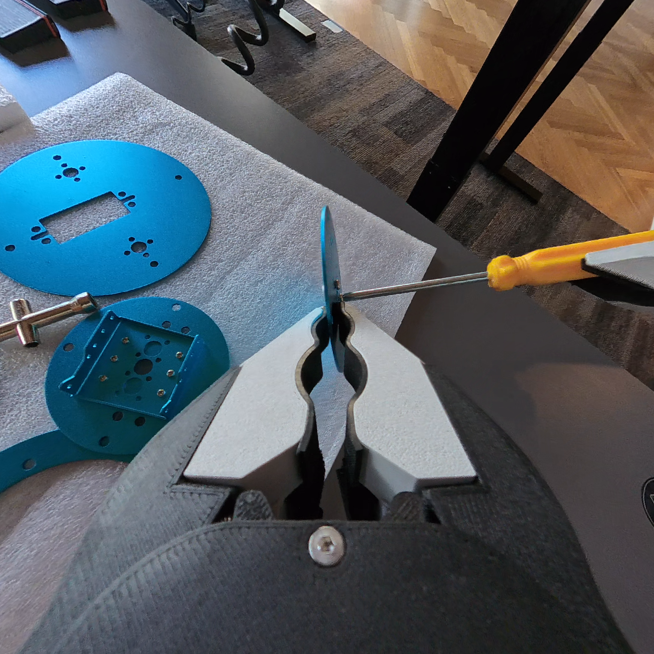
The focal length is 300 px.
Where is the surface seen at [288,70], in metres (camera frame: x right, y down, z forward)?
(-0.185, -1.237, 1.503)

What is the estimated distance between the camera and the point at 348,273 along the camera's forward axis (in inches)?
8.08

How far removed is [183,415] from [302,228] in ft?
0.539

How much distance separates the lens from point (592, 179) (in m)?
1.642

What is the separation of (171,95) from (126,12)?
0.378ft

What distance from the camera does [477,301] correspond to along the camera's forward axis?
0.218 meters

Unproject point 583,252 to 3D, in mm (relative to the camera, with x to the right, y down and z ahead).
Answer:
(113, -33, 130)

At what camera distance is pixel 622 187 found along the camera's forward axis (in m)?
1.668

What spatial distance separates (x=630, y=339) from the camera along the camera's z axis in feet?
3.968

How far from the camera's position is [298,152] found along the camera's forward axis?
0.816 ft

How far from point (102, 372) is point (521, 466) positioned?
17.2 centimetres

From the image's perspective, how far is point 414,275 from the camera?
214mm

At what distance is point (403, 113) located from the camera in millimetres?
1546

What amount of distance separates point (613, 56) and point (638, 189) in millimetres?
1700

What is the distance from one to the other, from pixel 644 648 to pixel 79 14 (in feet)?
1.891

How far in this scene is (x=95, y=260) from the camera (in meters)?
0.176

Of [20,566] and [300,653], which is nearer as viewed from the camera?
[300,653]

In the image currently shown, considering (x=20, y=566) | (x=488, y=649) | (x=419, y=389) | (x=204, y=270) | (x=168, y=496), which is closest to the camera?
(x=488, y=649)

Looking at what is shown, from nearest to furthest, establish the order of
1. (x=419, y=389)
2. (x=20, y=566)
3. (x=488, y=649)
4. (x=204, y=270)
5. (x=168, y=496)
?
(x=488, y=649) < (x=168, y=496) < (x=419, y=389) < (x=20, y=566) < (x=204, y=270)

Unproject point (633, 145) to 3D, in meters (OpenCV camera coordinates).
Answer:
(1.964, -1.161, 1.900)

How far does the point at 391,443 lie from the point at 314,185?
21.3 cm

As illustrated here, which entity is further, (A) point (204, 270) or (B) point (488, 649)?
(A) point (204, 270)

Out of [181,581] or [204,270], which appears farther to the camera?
[204,270]
